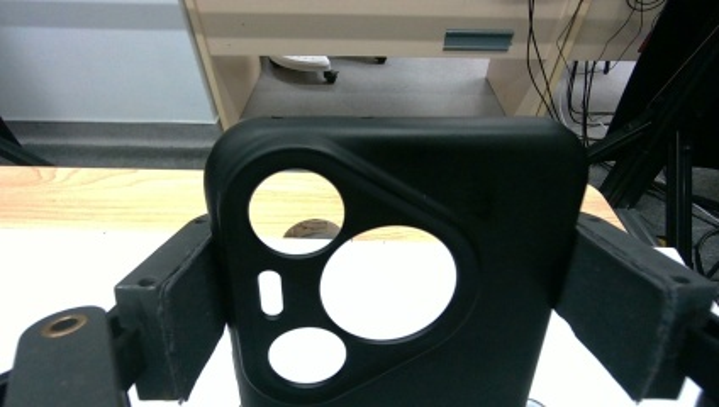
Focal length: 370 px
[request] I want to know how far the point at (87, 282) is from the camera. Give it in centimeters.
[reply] 23.3 cm.
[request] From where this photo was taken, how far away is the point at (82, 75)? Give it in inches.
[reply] 49.9 in.
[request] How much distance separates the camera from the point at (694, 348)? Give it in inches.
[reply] 2.4 in.
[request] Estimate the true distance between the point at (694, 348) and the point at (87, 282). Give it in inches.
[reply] 11.3 in.
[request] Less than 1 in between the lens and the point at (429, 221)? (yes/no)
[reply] No.
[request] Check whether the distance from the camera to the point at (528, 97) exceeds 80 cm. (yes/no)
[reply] Yes.
